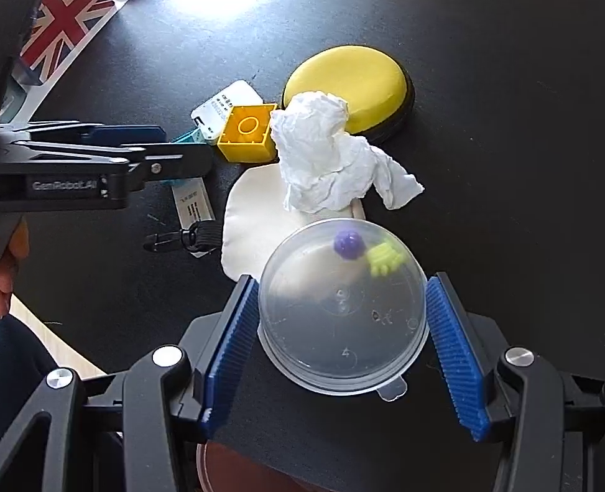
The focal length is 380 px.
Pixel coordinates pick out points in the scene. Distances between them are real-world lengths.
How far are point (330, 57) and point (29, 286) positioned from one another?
281 mm

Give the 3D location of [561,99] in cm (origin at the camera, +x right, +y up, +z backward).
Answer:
(16.7, 9.0, -19.2)

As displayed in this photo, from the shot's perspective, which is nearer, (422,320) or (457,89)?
(422,320)

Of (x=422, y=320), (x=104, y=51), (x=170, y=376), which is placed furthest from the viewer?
(x=104, y=51)

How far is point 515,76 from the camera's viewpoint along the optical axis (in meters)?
0.21

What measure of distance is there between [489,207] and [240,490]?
0.46 metres

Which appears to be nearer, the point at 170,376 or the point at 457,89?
the point at 170,376

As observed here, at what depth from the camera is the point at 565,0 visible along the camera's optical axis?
0.734ft

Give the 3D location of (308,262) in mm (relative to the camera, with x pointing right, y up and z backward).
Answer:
(2, -6, -128)

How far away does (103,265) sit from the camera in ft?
0.77

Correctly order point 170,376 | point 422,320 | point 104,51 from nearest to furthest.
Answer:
1. point 170,376
2. point 422,320
3. point 104,51

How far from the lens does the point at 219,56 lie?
0.947 feet

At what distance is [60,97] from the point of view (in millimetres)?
346

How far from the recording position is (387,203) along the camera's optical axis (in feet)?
0.57

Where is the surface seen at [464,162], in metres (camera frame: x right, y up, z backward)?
(0.090, 0.045, -0.195)

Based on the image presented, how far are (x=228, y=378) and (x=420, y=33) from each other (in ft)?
0.87

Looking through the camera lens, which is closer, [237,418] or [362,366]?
[362,366]

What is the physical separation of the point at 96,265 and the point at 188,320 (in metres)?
0.09

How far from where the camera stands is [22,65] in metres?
0.35

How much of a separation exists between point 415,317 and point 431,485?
0.09 m

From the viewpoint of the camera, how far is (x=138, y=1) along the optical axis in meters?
0.40

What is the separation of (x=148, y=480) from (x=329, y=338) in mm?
80

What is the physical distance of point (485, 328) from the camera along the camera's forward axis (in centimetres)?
8.9
